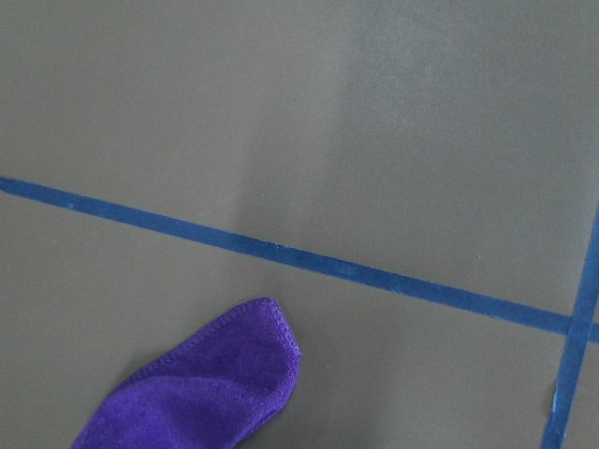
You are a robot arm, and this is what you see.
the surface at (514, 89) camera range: 227 millimeters
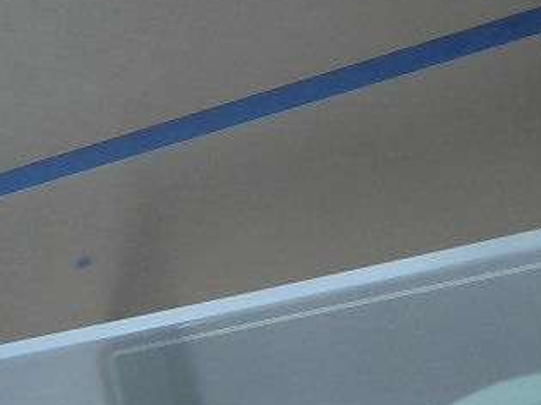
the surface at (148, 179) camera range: 339 millimeters
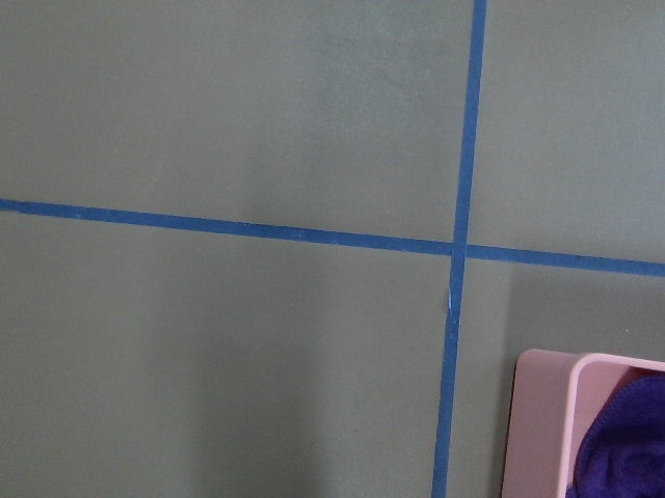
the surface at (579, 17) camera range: 370 millimeters
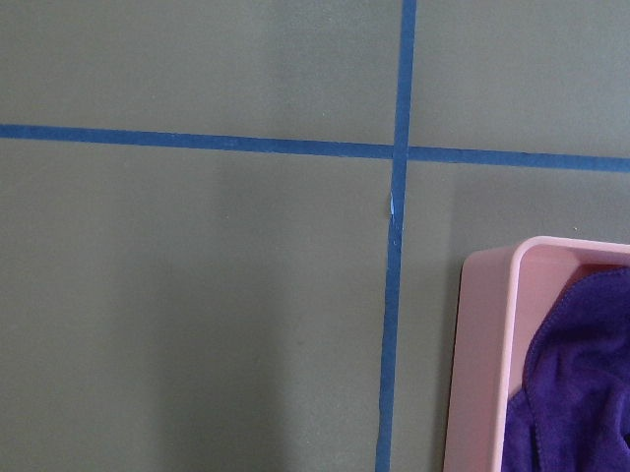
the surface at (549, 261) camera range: 316 millimeters
